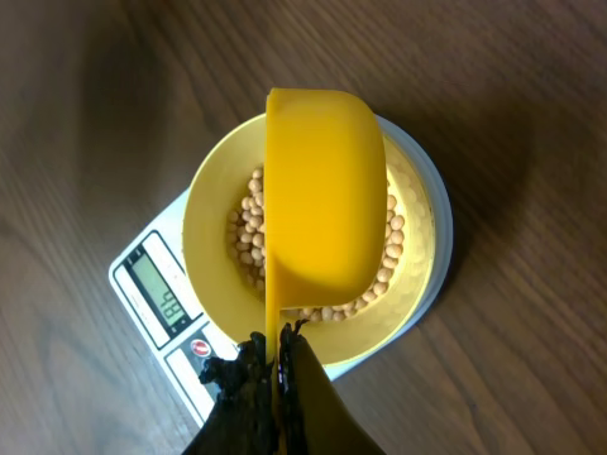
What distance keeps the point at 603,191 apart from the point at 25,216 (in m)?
0.408

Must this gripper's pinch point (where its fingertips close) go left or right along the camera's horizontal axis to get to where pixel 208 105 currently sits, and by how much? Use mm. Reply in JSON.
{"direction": "left", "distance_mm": 59}

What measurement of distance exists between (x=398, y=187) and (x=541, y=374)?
14.0 cm

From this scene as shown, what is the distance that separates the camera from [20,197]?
1.081ft

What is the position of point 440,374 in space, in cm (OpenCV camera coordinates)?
(8.0, 8.7, 25.1)

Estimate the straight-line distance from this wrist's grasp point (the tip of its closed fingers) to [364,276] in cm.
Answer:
3.4

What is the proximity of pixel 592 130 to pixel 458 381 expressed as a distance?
15.7 cm

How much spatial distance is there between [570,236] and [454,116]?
0.091 metres

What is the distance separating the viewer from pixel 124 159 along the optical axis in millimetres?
305

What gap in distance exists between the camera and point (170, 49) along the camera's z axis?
0.297m

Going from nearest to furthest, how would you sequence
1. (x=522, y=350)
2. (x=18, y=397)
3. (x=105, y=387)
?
(x=522, y=350) → (x=105, y=387) → (x=18, y=397)

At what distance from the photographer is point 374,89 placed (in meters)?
0.262

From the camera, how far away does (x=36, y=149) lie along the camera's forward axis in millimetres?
326

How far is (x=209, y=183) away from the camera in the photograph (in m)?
0.206

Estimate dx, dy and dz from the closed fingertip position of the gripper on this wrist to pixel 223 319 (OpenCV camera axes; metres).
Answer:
(-0.030, 0.011, 0.104)

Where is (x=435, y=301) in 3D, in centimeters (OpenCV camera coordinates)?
(7.8, 4.4, 25.2)

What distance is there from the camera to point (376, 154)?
10.5cm

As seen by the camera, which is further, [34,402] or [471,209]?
[34,402]

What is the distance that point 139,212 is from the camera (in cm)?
30.1

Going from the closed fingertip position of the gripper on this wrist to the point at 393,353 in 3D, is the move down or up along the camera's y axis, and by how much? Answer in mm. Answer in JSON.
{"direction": "down", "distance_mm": 43}

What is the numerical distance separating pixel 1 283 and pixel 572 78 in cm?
44.2

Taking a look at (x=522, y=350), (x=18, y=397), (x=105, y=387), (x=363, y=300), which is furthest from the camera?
(x=18, y=397)

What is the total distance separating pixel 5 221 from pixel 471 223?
36.7cm

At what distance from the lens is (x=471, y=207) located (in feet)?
0.814

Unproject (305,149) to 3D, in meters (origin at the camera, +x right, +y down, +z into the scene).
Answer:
(0.000, -0.019, 0.098)

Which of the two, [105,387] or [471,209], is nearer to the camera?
[471,209]

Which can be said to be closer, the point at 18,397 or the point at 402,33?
the point at 402,33
